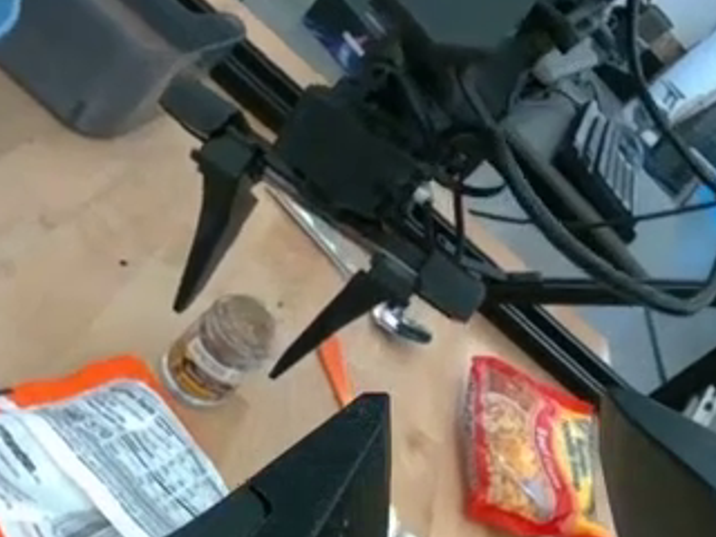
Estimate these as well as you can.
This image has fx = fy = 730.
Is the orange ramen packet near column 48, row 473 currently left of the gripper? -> Yes
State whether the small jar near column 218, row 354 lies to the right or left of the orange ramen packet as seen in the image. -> Right
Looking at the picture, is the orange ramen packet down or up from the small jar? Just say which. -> Down
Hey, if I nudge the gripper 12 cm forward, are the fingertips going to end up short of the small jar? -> Yes
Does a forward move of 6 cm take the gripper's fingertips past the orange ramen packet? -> No
